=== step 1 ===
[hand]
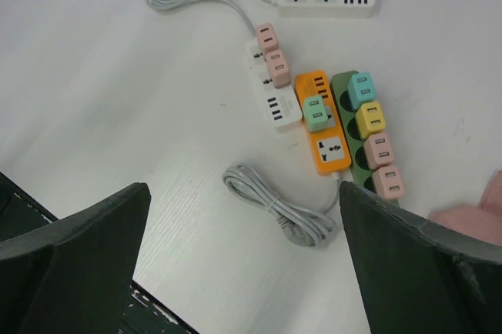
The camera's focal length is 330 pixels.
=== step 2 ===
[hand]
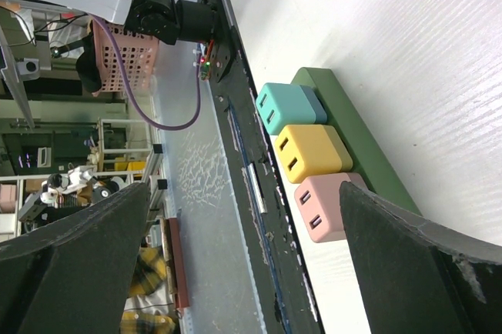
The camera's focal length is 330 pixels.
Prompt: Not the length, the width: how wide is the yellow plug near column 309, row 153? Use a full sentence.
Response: The true width of the yellow plug near column 309, row 153 is 0.049 m.

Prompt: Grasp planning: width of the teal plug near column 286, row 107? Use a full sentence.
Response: The width across the teal plug near column 286, row 107 works out to 0.049 m.

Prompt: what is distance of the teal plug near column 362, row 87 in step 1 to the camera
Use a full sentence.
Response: Relative to the camera, the teal plug near column 362, row 87 in step 1 sits at a depth of 0.448 m.

